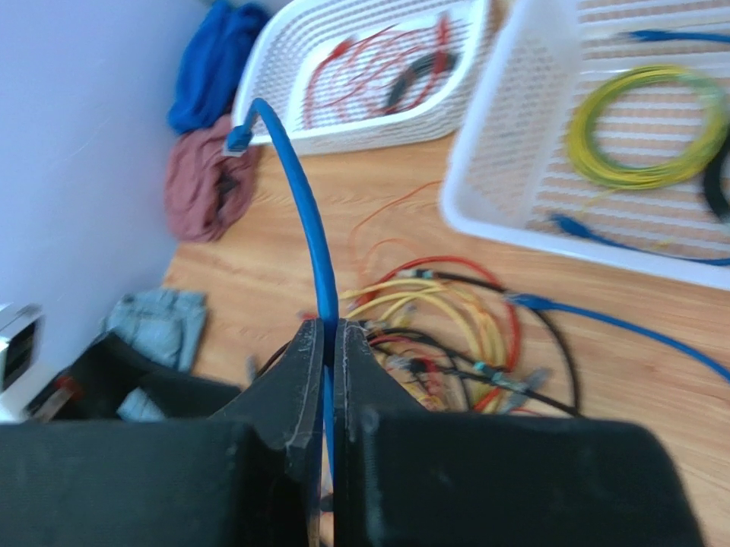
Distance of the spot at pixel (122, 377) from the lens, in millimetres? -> 355 millimetres
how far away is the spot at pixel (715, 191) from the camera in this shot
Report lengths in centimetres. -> 41.3 centimetres
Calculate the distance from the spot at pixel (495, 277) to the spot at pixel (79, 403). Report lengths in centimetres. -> 38.4 centimetres
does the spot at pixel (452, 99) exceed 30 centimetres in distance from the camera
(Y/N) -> Y
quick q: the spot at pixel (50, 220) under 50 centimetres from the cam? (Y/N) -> N
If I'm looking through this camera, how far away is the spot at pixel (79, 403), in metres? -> 0.331 metres
